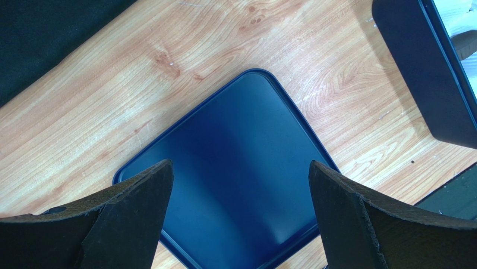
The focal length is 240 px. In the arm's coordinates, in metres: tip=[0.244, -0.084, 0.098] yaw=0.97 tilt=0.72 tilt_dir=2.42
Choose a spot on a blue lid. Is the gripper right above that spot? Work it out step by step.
Blue lid: at (235, 185)
Where the gripper would land: (231, 140)
Error right in the image ≈ 0.004 m
Error up in the image ≈ -0.047 m
Image right, in the arm's axes = (cos(yaw), sin(yaw)) = (cos(0.97), sin(0.97)) = (0.565, 0.825)
Image up, in the arm's axes = (-sin(yaw), cos(yaw)) = (-0.825, 0.565)
Move = error right * image right + error up * image up = 0.004 * (0.565, 0.825) + (-0.047) * (-0.825, 0.565) = (0.041, -0.023) m
Goal = tip + move = (0.244, -0.084) + (0.041, -0.023) = (0.285, -0.107) m
Distance to move = sqrt(0.041^2 + (-0.023)^2) = 0.047 m
Lined up (within 0.02 m)? 0.047 >= 0.02, so no
